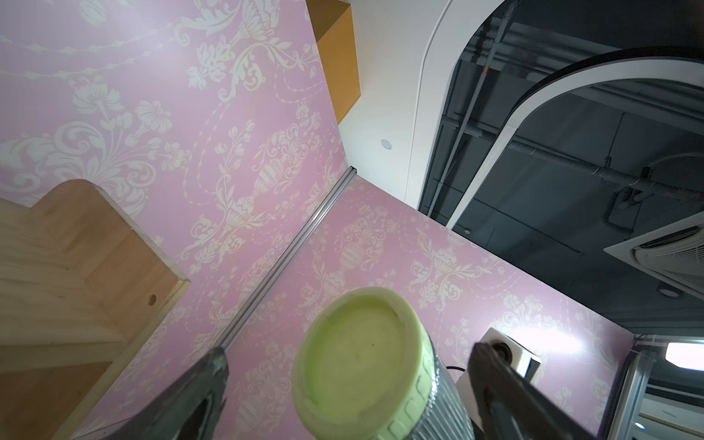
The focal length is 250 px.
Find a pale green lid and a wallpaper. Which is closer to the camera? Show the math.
Pale green lid: at (363, 367), depth ≈ 13.3 cm
Wallpaper: at (375, 243), depth ≈ 90.9 cm
Comparison: 13.3 < 90.9
Closer: pale green lid
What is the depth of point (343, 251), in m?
0.91
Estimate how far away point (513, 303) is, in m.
0.78
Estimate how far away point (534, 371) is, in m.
0.20
